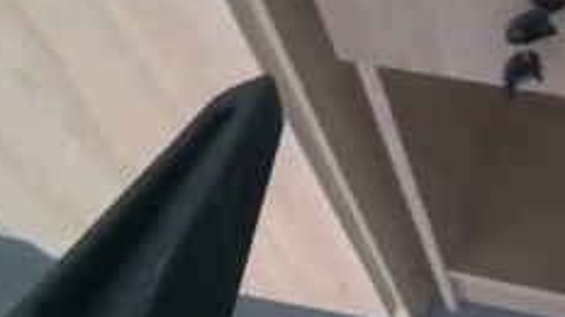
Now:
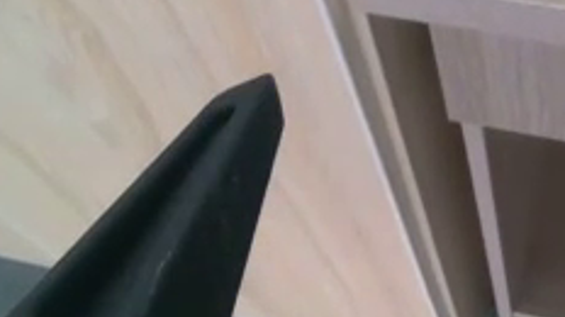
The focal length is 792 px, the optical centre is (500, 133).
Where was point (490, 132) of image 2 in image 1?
[383, 72]
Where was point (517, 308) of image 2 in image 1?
[451, 266]
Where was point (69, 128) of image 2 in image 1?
out of view
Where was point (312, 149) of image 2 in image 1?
[212, 89]
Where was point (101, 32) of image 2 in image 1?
out of view
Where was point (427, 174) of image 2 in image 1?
[332, 118]
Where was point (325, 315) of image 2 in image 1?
[264, 274]
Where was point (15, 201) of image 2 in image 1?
out of view
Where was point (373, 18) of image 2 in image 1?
out of view
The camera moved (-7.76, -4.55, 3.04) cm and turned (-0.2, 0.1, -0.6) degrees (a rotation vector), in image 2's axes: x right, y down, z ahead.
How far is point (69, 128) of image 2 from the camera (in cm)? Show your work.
Match in image 1: out of view, so can't triangulate
Estimated depth ~ 55.7 cm
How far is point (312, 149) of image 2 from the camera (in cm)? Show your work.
Match in image 1: (212, 89)
Lens distortion: small
With the camera's turn undone = (212, 89) rotated by (0.2, -0.1, 0.6) degrees = (211, 83)
Disparity in x = 211 - 312 = -101 px
Pixels from centre = 211 - 500 = -289 px
Depth = (focal length * move right - pixels from centre * move ahead) / disparity = (792 * (-7.76) - (-289) * 3.04) / (-101) = (-6145.92 - (-878.56)) / (-101) = -5267.36 / (-101) = 52.2 cm
